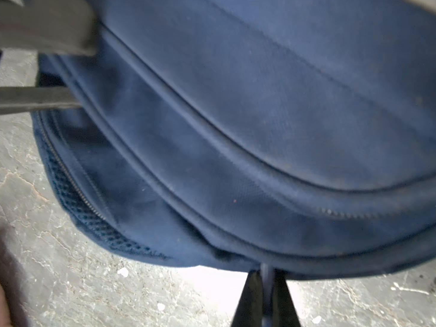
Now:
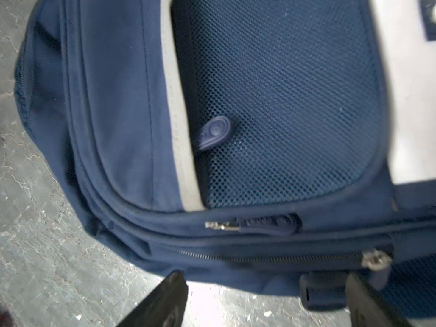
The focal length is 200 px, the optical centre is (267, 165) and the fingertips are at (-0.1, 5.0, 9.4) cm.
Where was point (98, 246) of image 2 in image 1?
[124, 300]
